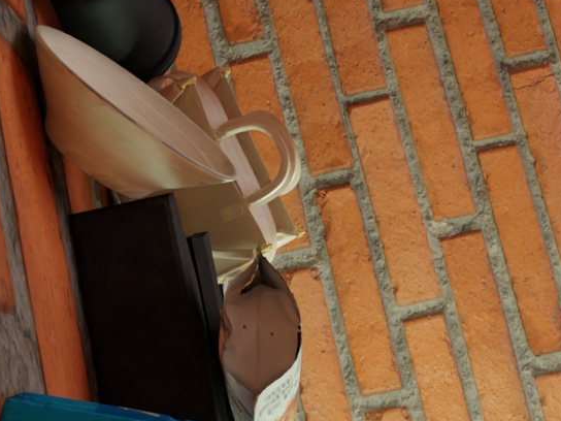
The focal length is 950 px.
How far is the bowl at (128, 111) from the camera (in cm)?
67.8
